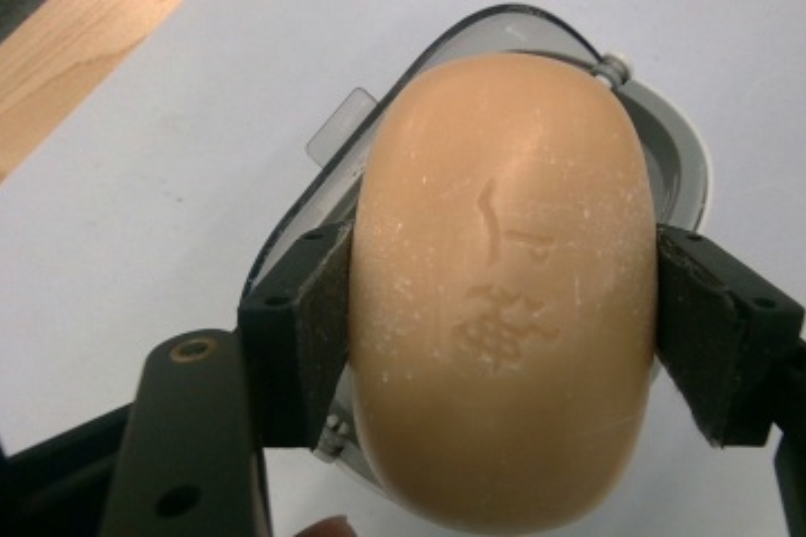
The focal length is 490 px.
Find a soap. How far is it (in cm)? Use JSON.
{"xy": [502, 267], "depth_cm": 7.6}
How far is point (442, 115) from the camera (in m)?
0.082
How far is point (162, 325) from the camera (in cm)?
17.1
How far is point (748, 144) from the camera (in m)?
0.181
